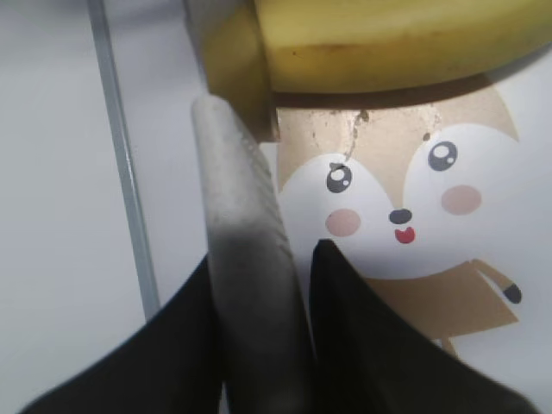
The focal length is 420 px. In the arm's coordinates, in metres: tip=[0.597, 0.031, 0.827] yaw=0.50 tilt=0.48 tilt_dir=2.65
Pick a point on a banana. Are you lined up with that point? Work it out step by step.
Banana: at (329, 47)
Going straight down, the gripper lands at: (273, 279)
Offset right in the image ≈ 0.014 m
Offset up in the image ≈ 0.071 m
Image right, in the arm's axes = (cos(yaw), sin(yaw)) = (cos(0.50), sin(0.50)) = (0.878, 0.479)
Image up, in the arm's axes = (-sin(yaw), cos(yaw)) = (-0.479, 0.878)
Move = offset right * image right + offset up * image up = 0.014 * (0.878, 0.479) + 0.071 * (-0.479, 0.878) = (-0.022, 0.069) m
Target = tip + move = (0.597, 0.031) + (-0.022, 0.069) = (0.575, 0.100) m
Distance to move = sqrt((-0.022)^2 + 0.069^2) = 0.072 m
Lined up (within 0.02 m)? 0.072 >= 0.02, so no
